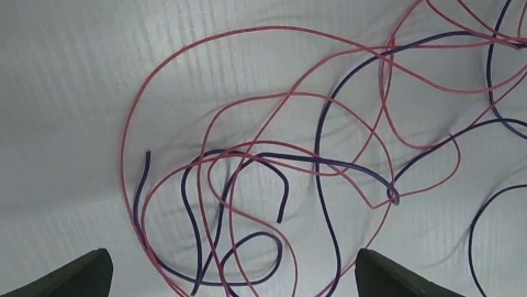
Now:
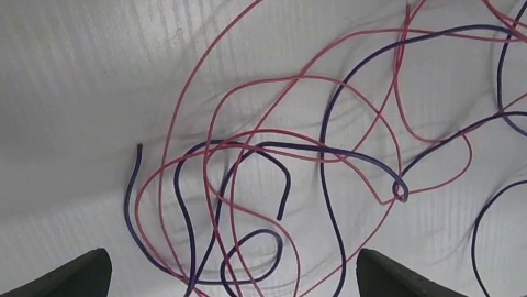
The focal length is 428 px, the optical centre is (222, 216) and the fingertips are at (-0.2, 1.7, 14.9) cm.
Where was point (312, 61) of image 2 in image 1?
[305, 77]
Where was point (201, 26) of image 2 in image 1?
[204, 44]
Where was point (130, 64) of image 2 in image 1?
[139, 77]
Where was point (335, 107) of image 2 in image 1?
[327, 121]
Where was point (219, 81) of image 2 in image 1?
[221, 94]
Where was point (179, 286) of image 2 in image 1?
[184, 287]
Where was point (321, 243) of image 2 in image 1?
[318, 246]
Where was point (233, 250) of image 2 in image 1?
[231, 251]
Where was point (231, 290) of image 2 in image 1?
[233, 292]
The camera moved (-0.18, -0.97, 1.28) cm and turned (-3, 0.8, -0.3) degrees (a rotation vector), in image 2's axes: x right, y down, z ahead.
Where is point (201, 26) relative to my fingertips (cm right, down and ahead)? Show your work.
Match in image 1: (204, 44)
Lens distortion: small
Corrected for the turn = (204, 44) rotated by (3, -0.8, 0.3) degrees = (199, 17)
Shift in y = 17 − 26 = -9 px, too small to triangulate
Estimated depth ≈ 16.5 cm
Right of the camera = (x − centre x) × depth / focal length = (201 − 222) × 16.5 / 428 = -0.8 cm
Down from the camera = (y − centre y) × depth / focal length = (26 − 216) × 16.5 / 428 = -7.3 cm
Offset = (right, down, depth) − fingertips = (-0.8, -7.3, 16.5) − (-0.2, 1.7, 14.9) = (-0.6, -9.0, 1.6) cm
Between the fingers? no
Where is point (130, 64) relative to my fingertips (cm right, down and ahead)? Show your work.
Match in image 1: (139, 77)
Lens distortion: small
Corrected for the turn = (139, 77) rotated by (3, -0.8, 0.3) degrees = (132, 51)
Shift in y = 51 − 64 = -13 px
Pixels from centre = 51 − 216 = -165 px
Depth = (focal length × move down − pixels from centre × move ahead) / shift = (428 × (-0.97) − (-165) × 1.28) / (-13) = (-415.16 − (-211.2)) / (-13) = -203.96 / (-13) = 15.7 cm
Right of the camera = (x − centre x) × depth / focal length = (130 − 222) × 15.7 / 428 = -3.4 cm
Down from the camera = (y − centre y) × depth / focal length = (64 − 216) × 15.7 / 428 = -5.6 cm
Offset = (right, down, depth) − fingertips = (-3.4, -5.6, 15.7) − (-0.2, 1.7, 14.9) = (-3.2, -7.3, 0.8) cm
Between the fingers? no
